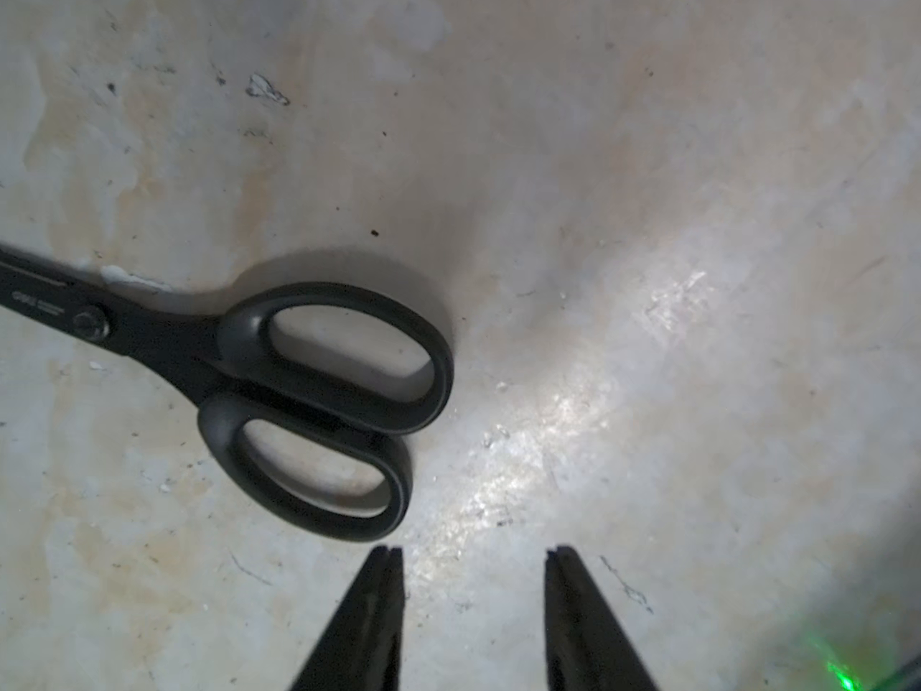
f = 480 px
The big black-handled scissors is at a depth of 13.5 centimeters.
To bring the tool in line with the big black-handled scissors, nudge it left.
